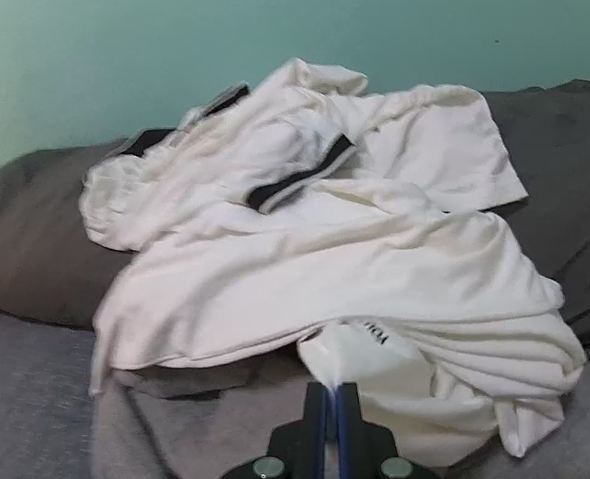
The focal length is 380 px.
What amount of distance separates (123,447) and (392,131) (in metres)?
0.35

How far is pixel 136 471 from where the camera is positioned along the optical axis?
227 mm

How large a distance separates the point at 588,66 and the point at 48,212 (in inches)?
31.73

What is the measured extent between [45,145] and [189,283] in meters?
0.79

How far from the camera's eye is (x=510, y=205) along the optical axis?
27.8 centimetres

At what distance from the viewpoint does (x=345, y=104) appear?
0.38 m

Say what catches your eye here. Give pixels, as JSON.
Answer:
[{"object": "white shirt", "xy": [331, 270]}]

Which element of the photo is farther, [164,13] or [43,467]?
[164,13]

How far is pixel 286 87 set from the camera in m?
0.39

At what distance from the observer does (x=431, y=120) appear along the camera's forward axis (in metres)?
0.31

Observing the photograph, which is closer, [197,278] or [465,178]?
[197,278]

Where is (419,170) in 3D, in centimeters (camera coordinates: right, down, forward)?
(9.7, -5.8, 28.7)

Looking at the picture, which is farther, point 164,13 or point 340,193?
point 164,13

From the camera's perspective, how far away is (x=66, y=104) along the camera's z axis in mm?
685

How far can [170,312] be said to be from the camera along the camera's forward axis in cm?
23.0

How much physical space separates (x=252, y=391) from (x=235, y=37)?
1.718 feet

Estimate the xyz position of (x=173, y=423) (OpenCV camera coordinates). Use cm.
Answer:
(-9.8, 13.9, 25.7)

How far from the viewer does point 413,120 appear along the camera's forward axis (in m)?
0.32
